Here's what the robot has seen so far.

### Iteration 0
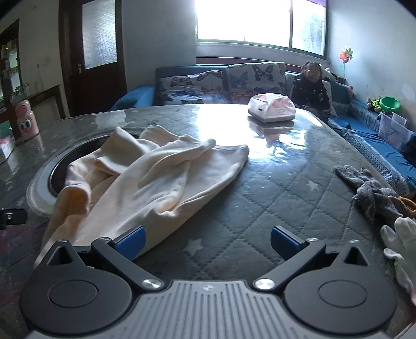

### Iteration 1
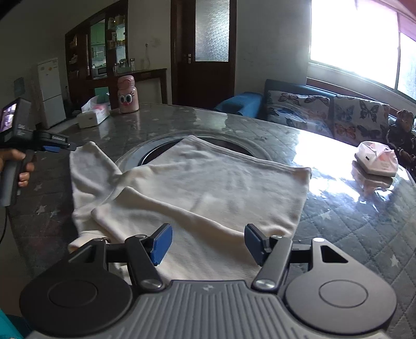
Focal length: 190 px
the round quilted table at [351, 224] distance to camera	23 centimetres
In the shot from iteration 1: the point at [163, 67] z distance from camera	219 centimetres
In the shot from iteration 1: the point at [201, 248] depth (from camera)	20 centimetres
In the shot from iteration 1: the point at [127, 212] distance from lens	24 centimetres
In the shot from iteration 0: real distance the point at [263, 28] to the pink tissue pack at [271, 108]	258 centimetres
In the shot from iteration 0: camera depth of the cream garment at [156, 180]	26 centimetres
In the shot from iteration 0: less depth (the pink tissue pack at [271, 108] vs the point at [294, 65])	the pink tissue pack at [271, 108]
